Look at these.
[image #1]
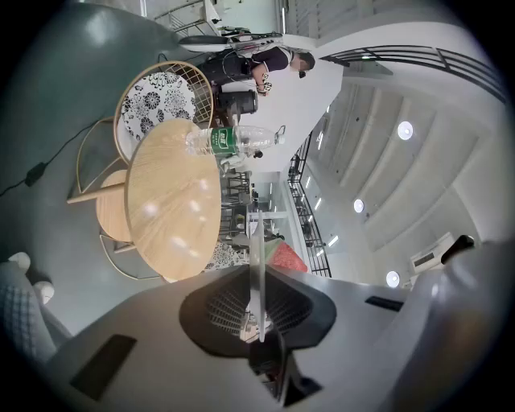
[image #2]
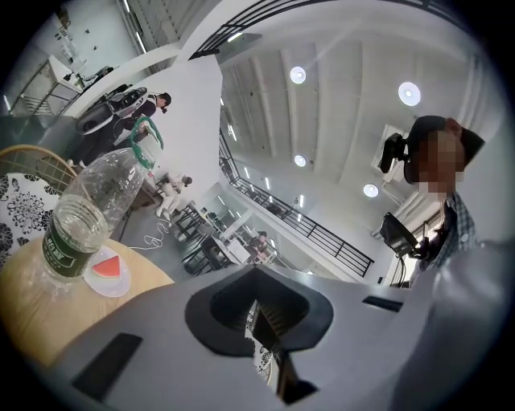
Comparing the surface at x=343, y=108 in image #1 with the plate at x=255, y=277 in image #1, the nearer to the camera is the plate at x=255, y=277 in image #1.
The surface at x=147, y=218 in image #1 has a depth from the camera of 0.2 metres.
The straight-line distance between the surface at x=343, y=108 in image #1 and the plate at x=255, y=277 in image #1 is 6.7 metres.
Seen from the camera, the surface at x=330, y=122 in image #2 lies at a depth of 3.4 metres.
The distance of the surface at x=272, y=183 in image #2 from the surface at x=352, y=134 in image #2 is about 4.0 metres.
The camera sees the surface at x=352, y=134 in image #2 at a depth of 3.2 metres.
